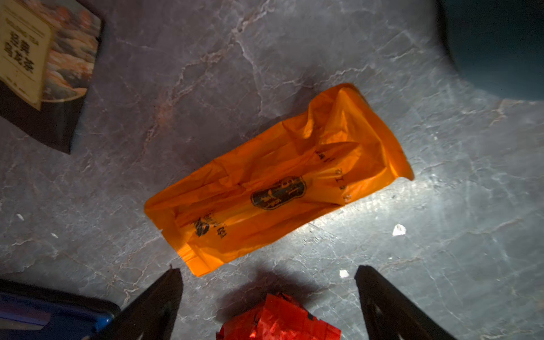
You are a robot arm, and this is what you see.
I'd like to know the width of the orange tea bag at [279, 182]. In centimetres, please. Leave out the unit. 5.3
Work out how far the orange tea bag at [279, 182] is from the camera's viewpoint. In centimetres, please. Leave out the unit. 9.9
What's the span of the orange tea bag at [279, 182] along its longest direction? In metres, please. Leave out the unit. 0.126
